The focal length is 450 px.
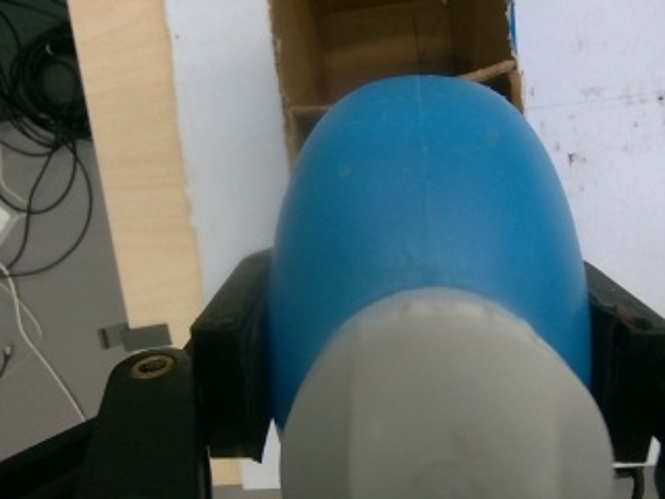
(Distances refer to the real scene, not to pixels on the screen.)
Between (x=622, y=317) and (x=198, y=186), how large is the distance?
13.93 inches

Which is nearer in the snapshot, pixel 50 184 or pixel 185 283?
pixel 185 283

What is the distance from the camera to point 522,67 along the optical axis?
0.326 m

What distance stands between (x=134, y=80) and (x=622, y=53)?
1.276 ft

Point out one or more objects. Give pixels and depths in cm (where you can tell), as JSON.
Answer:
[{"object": "pale grey cap", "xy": [445, 406]}, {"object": "bottle", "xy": [424, 206], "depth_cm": 6.7}]

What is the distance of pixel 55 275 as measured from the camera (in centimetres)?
118.3

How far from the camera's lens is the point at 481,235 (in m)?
0.066

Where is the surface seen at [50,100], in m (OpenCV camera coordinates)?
(-0.650, -0.345, 1.083)

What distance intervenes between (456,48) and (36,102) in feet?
3.635

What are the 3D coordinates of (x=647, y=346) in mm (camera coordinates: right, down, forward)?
(50, 15, 68)

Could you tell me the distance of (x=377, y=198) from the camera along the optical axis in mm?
69

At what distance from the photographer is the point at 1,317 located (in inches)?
48.02

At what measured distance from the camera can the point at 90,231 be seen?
115.2 cm

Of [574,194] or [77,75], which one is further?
[77,75]

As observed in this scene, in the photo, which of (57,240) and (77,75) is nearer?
(77,75)

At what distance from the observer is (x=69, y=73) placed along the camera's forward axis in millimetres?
1067

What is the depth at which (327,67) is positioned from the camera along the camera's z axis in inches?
13.49

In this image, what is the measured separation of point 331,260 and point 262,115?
1.045 ft
